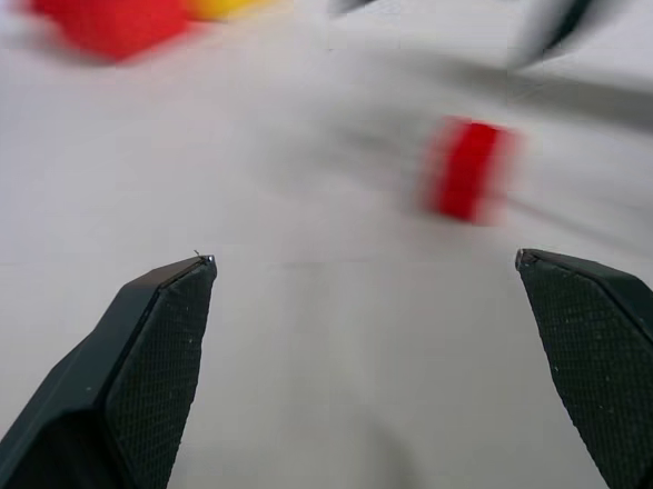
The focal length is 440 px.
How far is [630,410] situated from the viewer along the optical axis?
0.07m

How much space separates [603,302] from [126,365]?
75mm

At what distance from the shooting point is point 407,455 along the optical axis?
5.07 inches

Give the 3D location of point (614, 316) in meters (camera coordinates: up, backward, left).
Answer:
(-0.011, -0.068, -0.046)

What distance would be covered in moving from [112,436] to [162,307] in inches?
0.83

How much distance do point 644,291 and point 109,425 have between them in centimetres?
8.3

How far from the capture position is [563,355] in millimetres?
84

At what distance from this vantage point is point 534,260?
0.311 ft

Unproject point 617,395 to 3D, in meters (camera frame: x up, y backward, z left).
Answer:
(-0.024, -0.068, -0.046)

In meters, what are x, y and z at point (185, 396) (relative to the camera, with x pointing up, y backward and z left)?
(-0.028, -0.081, 0.026)

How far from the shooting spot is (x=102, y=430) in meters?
0.06

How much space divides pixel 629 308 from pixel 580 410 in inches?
0.90

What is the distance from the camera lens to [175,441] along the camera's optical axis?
0.07 meters

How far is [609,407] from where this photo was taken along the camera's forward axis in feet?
0.23

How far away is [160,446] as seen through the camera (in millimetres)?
70

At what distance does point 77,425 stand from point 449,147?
0.629 ft

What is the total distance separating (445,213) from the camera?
0.756 ft
